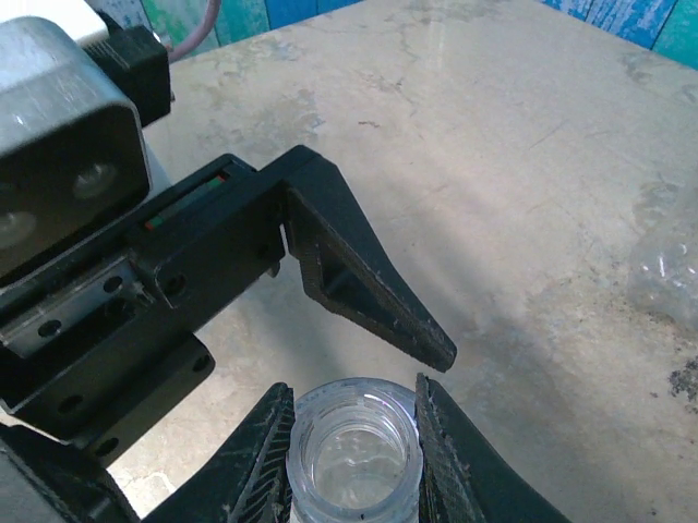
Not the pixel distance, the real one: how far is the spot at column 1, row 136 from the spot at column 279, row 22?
Approximately 66.9 cm.
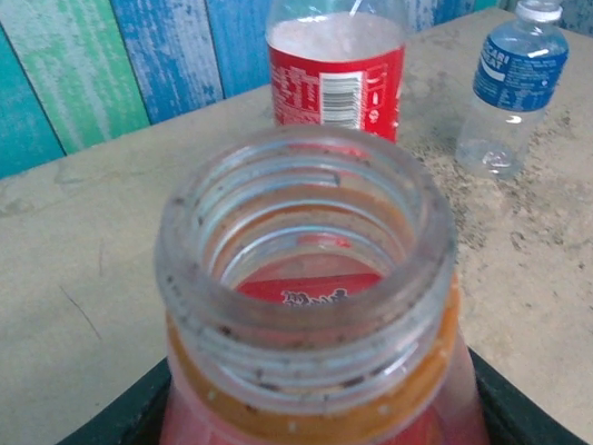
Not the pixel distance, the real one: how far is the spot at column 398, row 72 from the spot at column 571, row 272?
Approximately 21.2 cm.
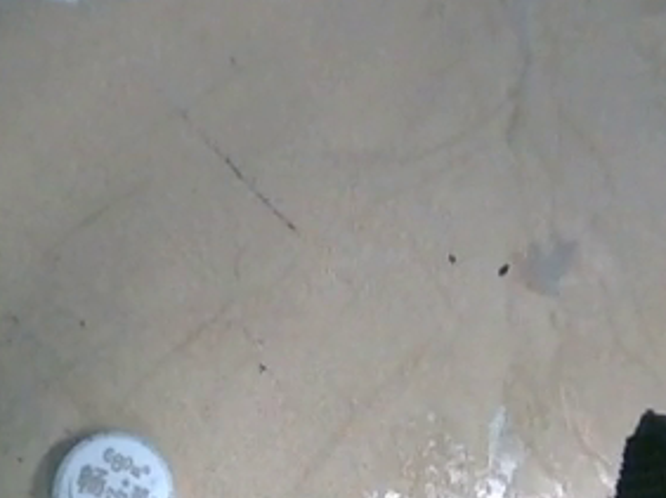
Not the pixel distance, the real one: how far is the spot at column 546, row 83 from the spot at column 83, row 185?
Approximately 16.1 cm.
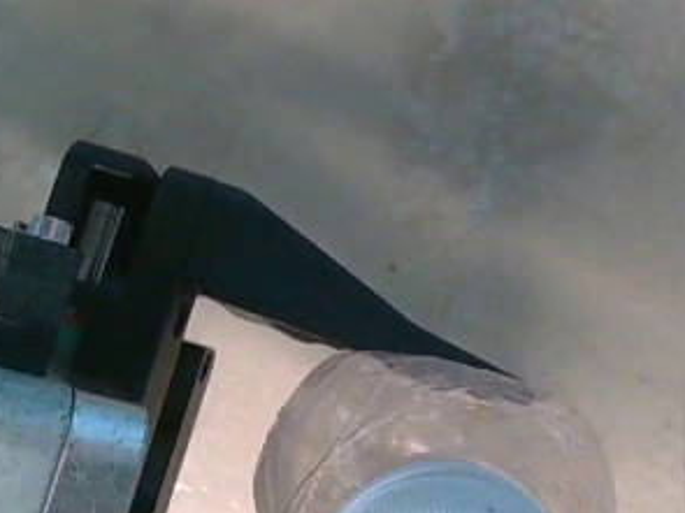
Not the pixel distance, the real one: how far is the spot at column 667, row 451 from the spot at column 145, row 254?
Approximately 23.8 cm.
